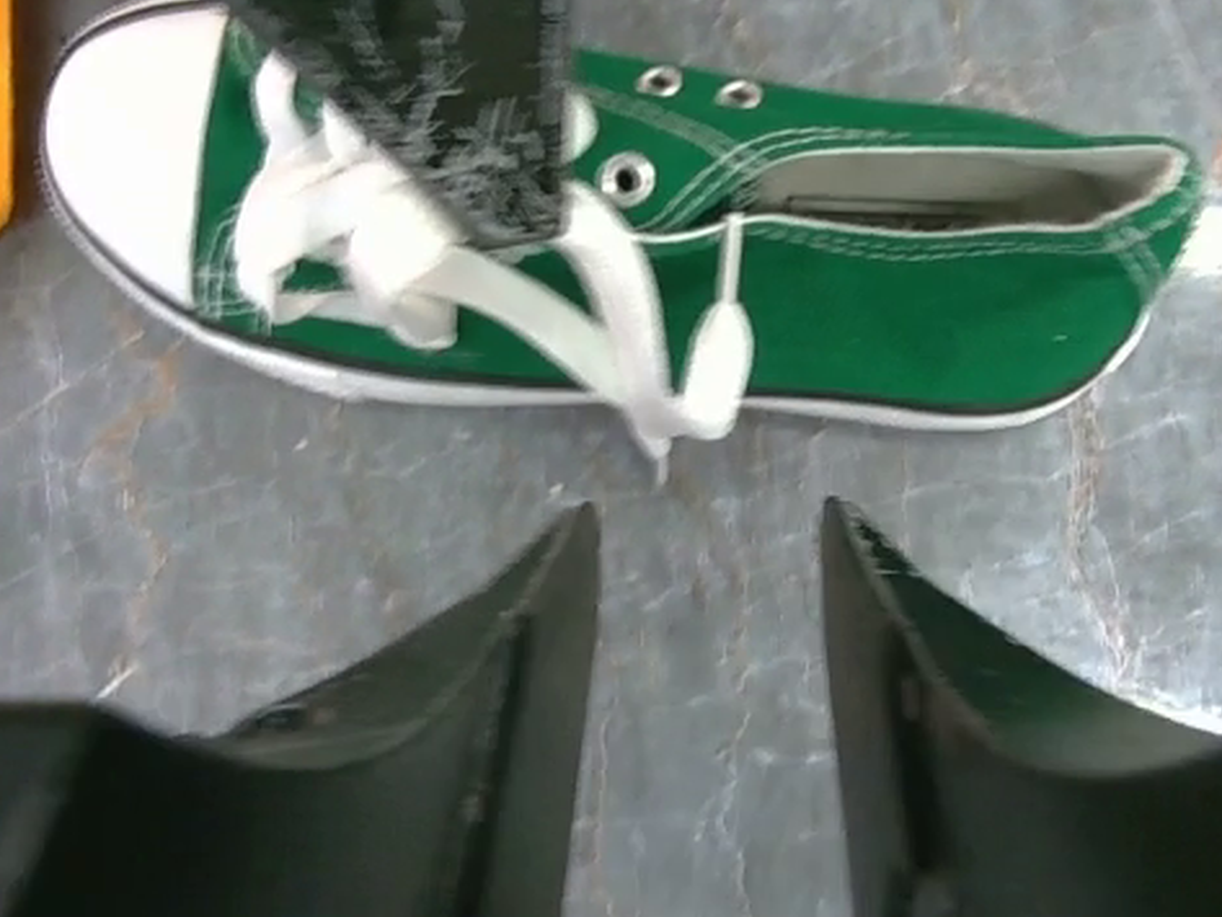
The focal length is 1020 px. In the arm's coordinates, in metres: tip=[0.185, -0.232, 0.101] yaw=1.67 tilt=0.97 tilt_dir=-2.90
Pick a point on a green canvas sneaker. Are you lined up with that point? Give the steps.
Green canvas sneaker: at (789, 249)
Going straight down, the gripper lands at: (794, 510)
Gap right in the picture ≈ 0.005 m
Gap up in the picture ≈ 0.052 m
Picture right, in the arm's axes = (cos(yaw), sin(yaw)) = (cos(1.67), sin(1.67)) = (-0.099, 0.995)
Picture up, in the arm's axes = (-sin(yaw), cos(yaw)) = (-0.995, -0.099)
Move = gap right × picture right + gap up × picture up = 0.005 × (-0.099, 0.995) + 0.052 × (-0.995, -0.099) = (-0.052, 0.000) m
New position = tip + move = (0.185, -0.232) + (-0.052, 0.000) = (0.133, -0.232) m
Distance to move = √((-0.052)² + 0.000²) = 0.052 m
Lined up (within 0.02 m)? 0.052 ≥ 0.02, so no
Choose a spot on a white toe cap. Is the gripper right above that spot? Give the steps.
White toe cap: at (127, 107)
Going straight down, the gripper lands at: (794, 510)
Gap right in the picture ≈ -0.146 m
Gap up in the picture ≈ 0.092 m
Picture right, in the arm's axes = (cos(yaw), sin(yaw)) = (cos(1.67), sin(1.67)) = (-0.099, 0.995)
Picture up, in the arm's axes = (-sin(yaw), cos(yaw)) = (-0.995, -0.099)
Move = gap right × picture right + gap up × picture up = -0.146 × (-0.099, 0.995) + 0.092 × (-0.995, -0.099) = (-0.077, -0.154) m
New position = tip + move = (0.185, -0.232) + (-0.077, -0.154) = (0.108, -0.386) m
Distance to move = √((-0.077)² + (-0.154)²) = 0.172 m
Lined up (within 0.02 m)? 0.172 ≥ 0.02, so no
